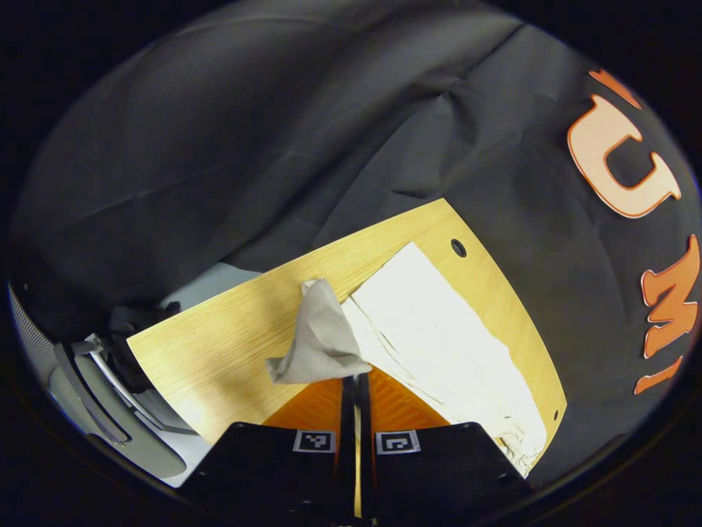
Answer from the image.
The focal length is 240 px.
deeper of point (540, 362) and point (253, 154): point (540, 362)
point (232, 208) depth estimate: 0.551 meters
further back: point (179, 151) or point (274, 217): point (274, 217)
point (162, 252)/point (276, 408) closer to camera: point (276, 408)
